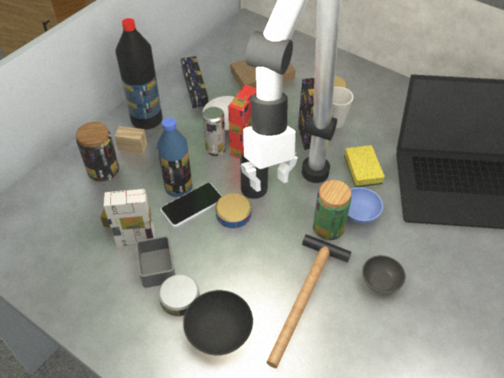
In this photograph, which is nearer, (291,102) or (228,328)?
(228,328)

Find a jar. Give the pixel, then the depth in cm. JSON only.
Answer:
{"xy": [97, 151], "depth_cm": 132.7}

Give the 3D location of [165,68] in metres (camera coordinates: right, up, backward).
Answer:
(-0.269, 0.377, -1.754)

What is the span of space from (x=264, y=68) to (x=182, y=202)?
0.581 metres

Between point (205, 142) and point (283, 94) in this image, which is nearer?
point (283, 94)

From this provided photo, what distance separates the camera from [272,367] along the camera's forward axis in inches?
43.83

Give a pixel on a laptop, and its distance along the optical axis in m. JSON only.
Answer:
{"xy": [453, 152], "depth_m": 1.462}

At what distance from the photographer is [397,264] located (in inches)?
48.57

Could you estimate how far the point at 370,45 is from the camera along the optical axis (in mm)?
1686

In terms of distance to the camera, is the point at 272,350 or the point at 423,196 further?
the point at 423,196

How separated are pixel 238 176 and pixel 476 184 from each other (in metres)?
0.595

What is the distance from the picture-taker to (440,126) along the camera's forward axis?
1424 millimetres

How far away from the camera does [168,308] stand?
1.161 metres

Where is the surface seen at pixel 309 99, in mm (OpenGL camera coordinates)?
(139, 217, -1367)

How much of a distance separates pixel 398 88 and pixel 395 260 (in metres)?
0.618

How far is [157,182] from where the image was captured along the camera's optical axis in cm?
141.5

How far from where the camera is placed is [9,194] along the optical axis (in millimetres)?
1389

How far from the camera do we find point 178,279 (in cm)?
120.0

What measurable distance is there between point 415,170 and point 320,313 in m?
0.474
